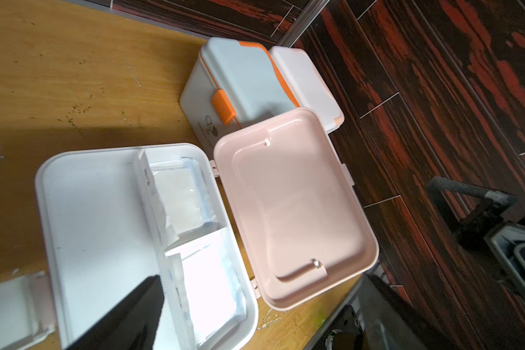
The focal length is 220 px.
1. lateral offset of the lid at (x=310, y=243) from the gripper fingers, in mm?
73 millimeters right
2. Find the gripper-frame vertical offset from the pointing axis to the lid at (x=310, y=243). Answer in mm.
135 millimeters down
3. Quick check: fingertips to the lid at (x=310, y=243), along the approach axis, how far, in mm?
156 millimeters
